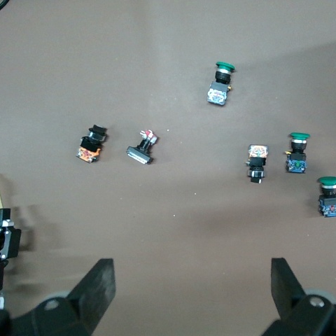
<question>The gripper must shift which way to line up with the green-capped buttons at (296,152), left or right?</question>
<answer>Right</answer>
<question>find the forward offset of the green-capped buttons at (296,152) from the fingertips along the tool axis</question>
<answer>Around 37.9 cm</answer>
